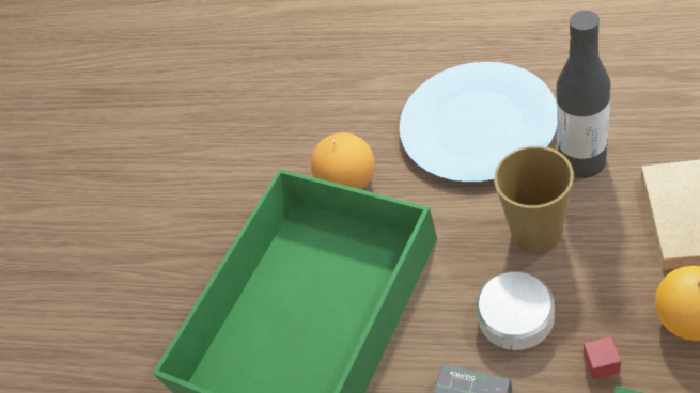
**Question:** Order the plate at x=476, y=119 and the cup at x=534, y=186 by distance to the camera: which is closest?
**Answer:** the cup

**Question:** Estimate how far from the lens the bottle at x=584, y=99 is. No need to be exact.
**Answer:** about 0.85m

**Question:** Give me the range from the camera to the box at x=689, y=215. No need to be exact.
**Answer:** about 0.87m

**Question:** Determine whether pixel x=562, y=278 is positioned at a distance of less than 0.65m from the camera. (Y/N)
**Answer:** N

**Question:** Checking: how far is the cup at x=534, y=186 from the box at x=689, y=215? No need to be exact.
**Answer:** about 0.18m

